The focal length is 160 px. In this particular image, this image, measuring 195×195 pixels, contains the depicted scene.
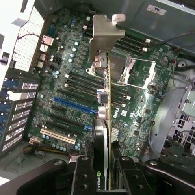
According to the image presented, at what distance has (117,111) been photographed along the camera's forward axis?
385 mm

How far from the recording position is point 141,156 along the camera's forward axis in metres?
0.39

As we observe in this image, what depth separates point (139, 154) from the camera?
393 millimetres

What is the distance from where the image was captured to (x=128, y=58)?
1.236ft

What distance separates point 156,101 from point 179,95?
0.06 metres

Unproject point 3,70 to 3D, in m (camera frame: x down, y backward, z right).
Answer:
(-0.039, -0.226, -0.136)

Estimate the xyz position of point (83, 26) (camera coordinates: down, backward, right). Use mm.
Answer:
(-165, -369, -33)

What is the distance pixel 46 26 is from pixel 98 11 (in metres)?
0.12

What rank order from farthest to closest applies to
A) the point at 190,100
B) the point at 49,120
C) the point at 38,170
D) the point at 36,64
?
1. the point at 49,120
2. the point at 36,64
3. the point at 190,100
4. the point at 38,170

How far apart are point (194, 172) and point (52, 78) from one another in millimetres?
362

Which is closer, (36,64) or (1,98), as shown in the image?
(1,98)

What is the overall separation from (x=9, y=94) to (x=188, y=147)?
0.36 meters

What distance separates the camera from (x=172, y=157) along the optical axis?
1.060 ft

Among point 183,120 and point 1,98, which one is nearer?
point 1,98

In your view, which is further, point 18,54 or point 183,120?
point 183,120

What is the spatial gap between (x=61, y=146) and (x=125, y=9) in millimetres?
326

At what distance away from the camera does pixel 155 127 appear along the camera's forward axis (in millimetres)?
404

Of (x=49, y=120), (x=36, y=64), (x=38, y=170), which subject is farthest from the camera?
(x=49, y=120)

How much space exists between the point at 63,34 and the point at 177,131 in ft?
1.18

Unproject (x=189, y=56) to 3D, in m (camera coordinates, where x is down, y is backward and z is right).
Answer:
(-0.100, -0.397, 0.225)

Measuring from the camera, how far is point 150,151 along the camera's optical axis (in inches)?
15.47

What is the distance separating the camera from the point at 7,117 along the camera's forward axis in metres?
0.27

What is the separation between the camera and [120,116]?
386mm
